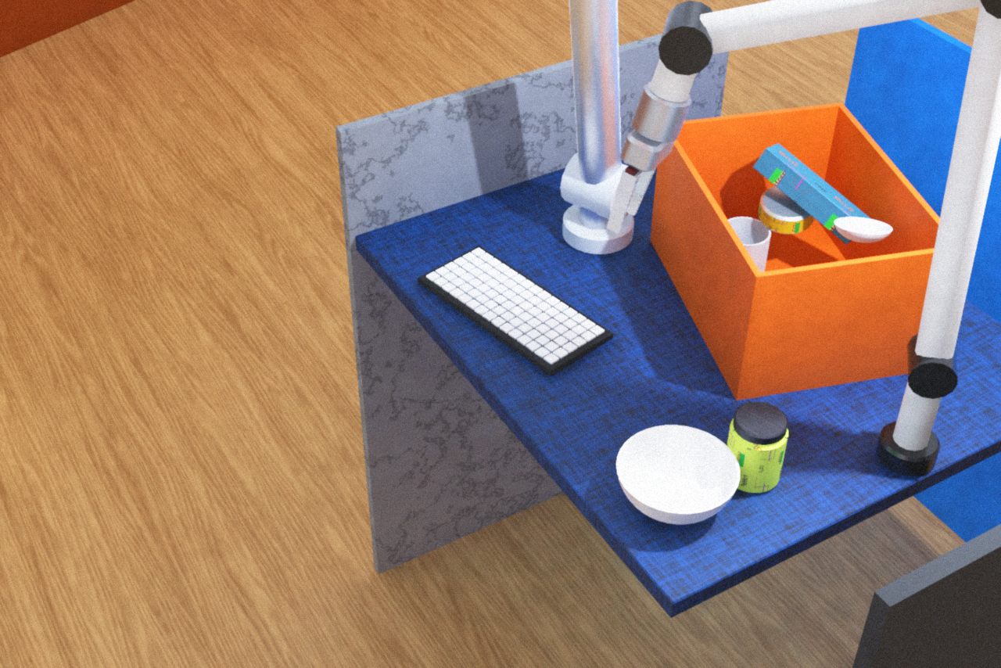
Q: At what distance from the camera does the box at pixel (806, 188) appear in m? No need to be exact.
A: about 2.0 meters
Q: quick q: the jar at pixel (758, 445) under 3 meters from the cam?
A: yes
Q: What's the z-distance of the surface at (156, 529) from the camera in m? No need to be exact.
A: about 2.8 meters
Q: Quick one: depth of the bowl at pixel (677, 473) in m? No need to be exact.
A: about 1.7 meters
